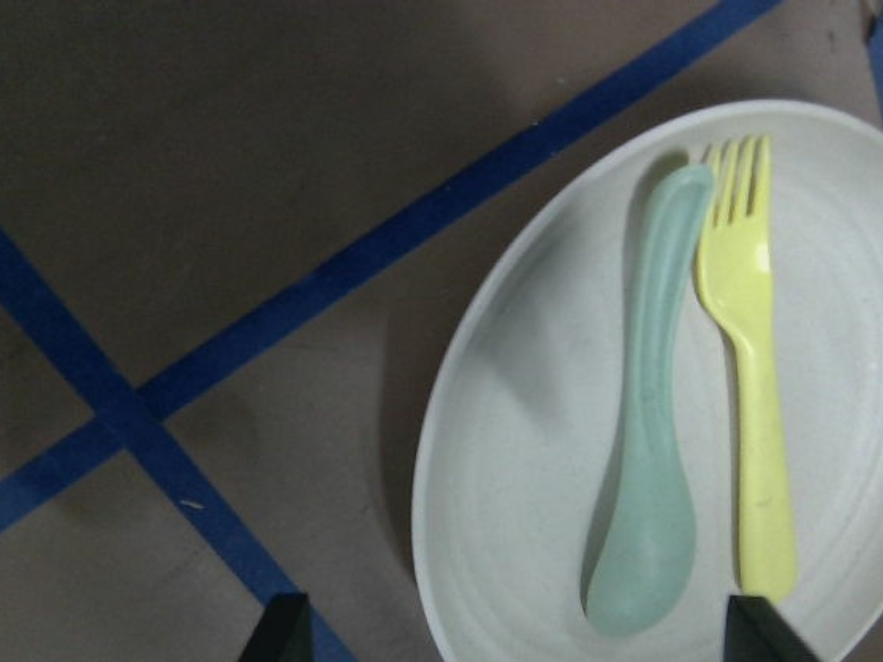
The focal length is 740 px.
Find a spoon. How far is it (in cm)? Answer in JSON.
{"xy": [643, 569], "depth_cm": 24.2}
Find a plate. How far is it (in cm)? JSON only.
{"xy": [516, 463], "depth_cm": 23.1}
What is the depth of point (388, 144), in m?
0.201
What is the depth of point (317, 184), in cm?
19.7
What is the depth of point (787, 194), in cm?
22.7
